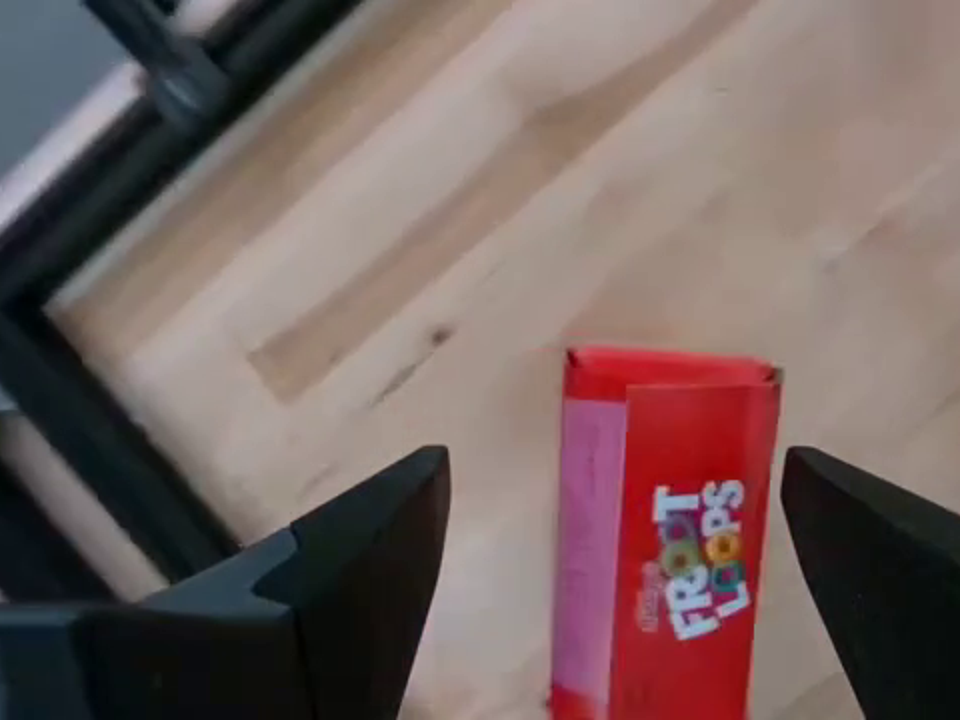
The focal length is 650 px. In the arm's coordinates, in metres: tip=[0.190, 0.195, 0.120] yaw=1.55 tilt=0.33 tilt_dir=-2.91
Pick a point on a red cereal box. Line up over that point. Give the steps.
Red cereal box: at (663, 529)
Spot straight below the gripper: (626, 478)
Gap right in the image ≈ 0.006 m
Gap up in the image ≈ -0.008 m
Image right, in the arm's axes = (cos(yaw), sin(yaw)) = (cos(1.55), sin(1.55)) = (0.021, 1.000)
Image up, in the arm's axes = (-sin(yaw), cos(yaw)) = (-1.000, 0.021)
Move = gap right × image right + gap up × image up = 0.006 × (0.021, 1.000) + (-0.008) × (-1.000, 0.021) = (0.008, 0.006) m
Goal = tip + move = (0.190, 0.195) + (0.008, 0.006) = (0.198, 0.201) m
Length of the move = √(0.008² + 0.006²) = 0.010 m
Lined up before the move (within 0.02 m)? 0.010 < 0.02, so yes
